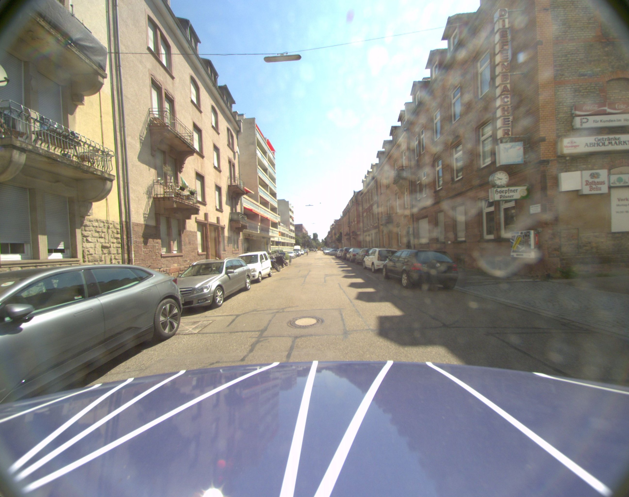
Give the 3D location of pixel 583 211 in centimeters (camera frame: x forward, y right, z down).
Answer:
(781, 947, -139)

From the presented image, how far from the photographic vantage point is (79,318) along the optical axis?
8.82ft

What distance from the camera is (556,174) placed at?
782 cm

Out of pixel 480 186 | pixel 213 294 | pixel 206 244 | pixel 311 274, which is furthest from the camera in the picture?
pixel 206 244

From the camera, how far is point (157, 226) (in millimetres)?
10999

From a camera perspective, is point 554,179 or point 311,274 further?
point 311,274

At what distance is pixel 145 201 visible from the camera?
10.5m

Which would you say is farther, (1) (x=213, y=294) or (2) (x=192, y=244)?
(2) (x=192, y=244)

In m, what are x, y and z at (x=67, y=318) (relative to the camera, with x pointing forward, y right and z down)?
(2.64, -2.97, 0.81)

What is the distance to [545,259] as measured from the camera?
7.93 metres

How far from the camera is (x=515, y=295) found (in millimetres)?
6898

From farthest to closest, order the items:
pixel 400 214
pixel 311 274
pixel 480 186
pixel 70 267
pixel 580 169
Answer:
pixel 400 214, pixel 311 274, pixel 480 186, pixel 580 169, pixel 70 267

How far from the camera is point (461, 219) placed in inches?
507

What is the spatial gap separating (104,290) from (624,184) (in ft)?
48.5

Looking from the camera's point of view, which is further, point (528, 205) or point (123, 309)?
point (528, 205)

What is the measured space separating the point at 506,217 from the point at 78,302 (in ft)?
45.2

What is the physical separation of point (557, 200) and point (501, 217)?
2.12 m

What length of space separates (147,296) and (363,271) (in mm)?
12007

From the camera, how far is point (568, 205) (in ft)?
25.6

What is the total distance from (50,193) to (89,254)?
2.13m

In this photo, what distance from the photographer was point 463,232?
41.9 ft

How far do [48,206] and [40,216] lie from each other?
0.64 meters

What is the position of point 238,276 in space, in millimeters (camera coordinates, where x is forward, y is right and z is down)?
(8273, -2898, 963)
